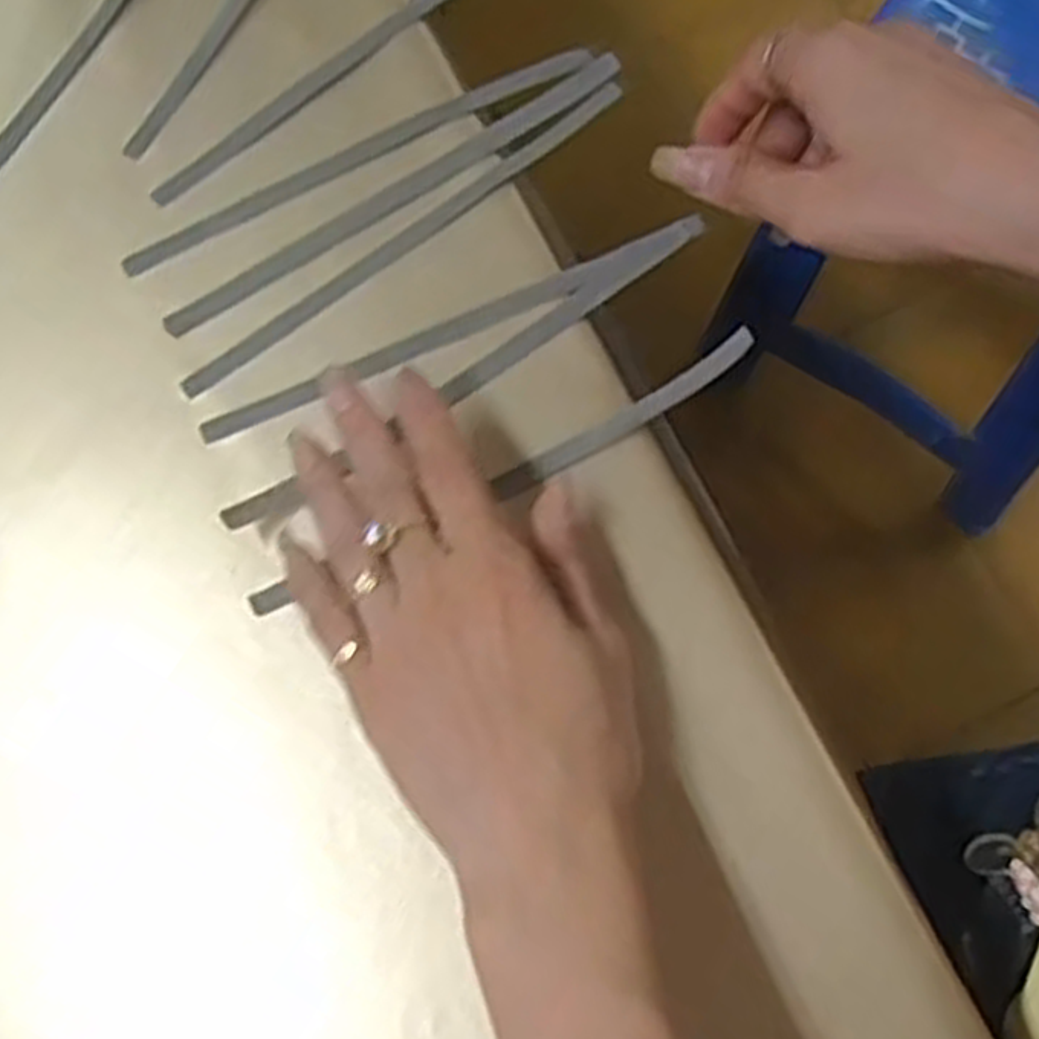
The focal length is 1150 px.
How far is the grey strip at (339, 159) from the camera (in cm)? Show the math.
Opposite edges: (122, 266), (590, 50)
Real size ≈ 19.3 cm
Size in the image = sqrt((590 - 122)^2 + (266 - 50)^2) = 515 px
Depth = focal length * real size / size in the image = 1150 * 19.3 / 515 = 43.1 cm
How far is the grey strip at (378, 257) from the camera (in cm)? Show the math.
Opposite edges: (189, 397), (617, 84)
Real size ≈ 19.2 cm
Size in the image = sqrt((617 - 189)^2 + (397 - 84)^2) = 530 px
Depth = focal length * real size / size in the image = 1150 * 19.2 / 530 = 41.7 cm
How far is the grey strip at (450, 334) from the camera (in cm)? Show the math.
Opposite edges: (203, 441), (704, 229)
Real size ≈ 19.1 cm
Size in the image = sqrt((704 - 203)^2 + (441 - 229)^2) = 544 px
Depth = focal length * real size / size in the image = 1150 * 19.1 / 544 = 40.4 cm
